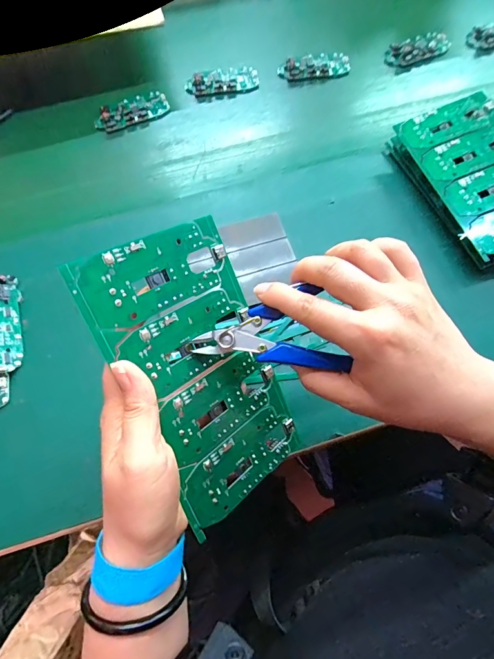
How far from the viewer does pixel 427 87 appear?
1.670 ft

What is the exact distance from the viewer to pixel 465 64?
0.524 metres

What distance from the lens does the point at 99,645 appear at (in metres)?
0.210

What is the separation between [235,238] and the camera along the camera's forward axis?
15.55 inches

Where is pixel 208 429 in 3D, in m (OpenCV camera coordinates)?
(-0.026, 0.067, 0.249)

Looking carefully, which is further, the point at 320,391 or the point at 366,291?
the point at 320,391

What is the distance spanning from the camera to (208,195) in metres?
0.424

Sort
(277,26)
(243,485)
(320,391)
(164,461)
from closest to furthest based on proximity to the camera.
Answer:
(164,461) < (320,391) < (243,485) < (277,26)

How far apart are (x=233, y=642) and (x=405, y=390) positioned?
0.594ft

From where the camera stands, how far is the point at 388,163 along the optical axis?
1.447 ft

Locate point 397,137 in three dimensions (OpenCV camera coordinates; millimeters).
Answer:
(172, -219, 424)

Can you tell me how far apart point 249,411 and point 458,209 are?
30.3cm

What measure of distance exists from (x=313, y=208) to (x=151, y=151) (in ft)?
0.700

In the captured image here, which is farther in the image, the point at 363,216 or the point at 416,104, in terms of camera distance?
the point at 416,104

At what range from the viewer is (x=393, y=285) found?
8.41 inches

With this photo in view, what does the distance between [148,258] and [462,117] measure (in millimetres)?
399

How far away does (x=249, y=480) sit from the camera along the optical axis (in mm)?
269

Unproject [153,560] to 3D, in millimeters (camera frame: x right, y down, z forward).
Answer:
(-51, 126, 204)

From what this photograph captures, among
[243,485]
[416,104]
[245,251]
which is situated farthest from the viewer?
[416,104]

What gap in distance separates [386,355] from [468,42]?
22.82 inches

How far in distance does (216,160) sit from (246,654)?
45.9 centimetres

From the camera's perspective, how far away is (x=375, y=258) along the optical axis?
0.218 metres
